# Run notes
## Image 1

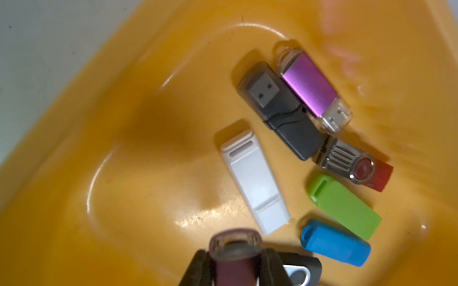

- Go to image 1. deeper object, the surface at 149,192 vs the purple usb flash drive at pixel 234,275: surface at 149,192
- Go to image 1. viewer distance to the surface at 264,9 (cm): 11.0
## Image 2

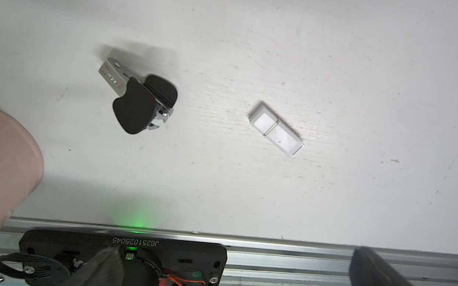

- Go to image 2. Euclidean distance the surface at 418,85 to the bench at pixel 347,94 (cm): 6.2
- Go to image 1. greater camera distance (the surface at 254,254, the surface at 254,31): surface at 254,31
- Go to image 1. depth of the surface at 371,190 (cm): 16.1
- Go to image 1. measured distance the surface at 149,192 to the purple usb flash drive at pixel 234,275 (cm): 6.1
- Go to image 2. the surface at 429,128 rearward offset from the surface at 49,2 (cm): 7.1
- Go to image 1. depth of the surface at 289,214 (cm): 14.5
